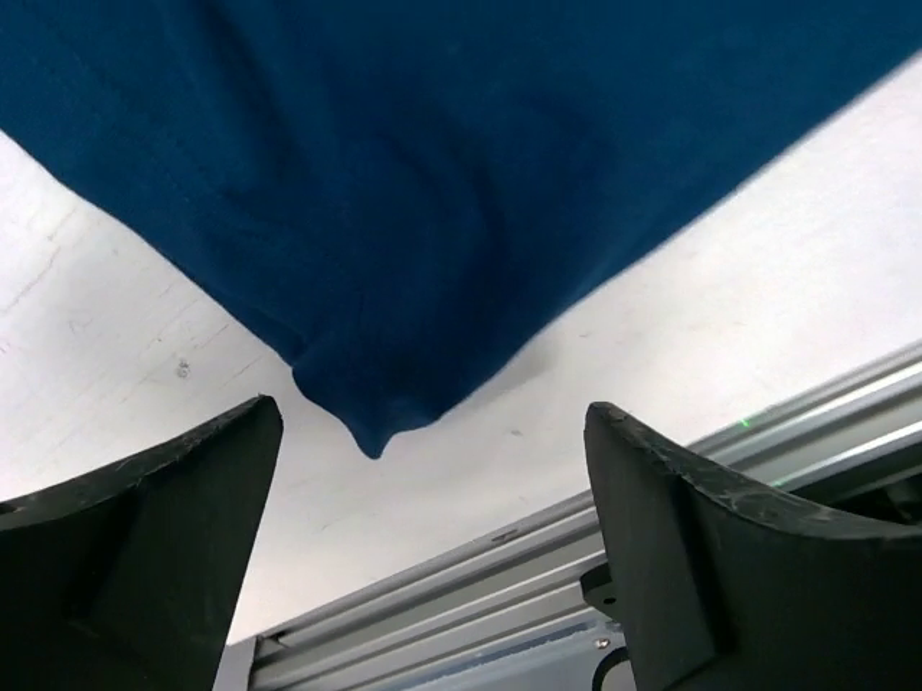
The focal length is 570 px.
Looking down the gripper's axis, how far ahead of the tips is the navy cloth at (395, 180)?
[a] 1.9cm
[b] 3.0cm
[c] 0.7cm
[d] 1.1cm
[b]
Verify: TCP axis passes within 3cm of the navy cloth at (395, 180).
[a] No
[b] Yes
[a]
